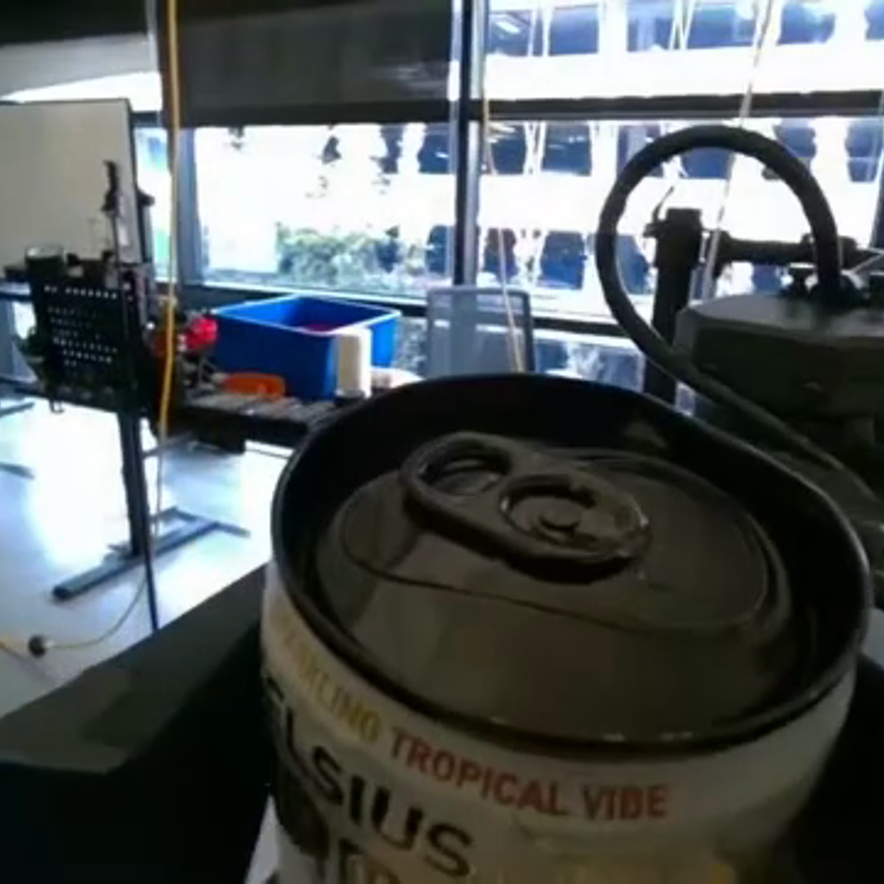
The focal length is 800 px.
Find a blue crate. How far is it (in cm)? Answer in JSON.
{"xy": [273, 332], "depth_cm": 247.6}
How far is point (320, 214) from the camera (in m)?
3.644
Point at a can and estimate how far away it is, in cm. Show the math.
Position in the image: (568, 593)
Endpoints: (261, 629), (863, 629)
Span in the image = 863 − 261 = 602 px
Actual span ≈ 5.4 cm
Distance from the camera = focal length × actual span ÷ span in the image = 800 × 5.4 ÷ 602 = 7.2 cm
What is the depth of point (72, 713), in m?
0.063
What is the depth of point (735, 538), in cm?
8.2
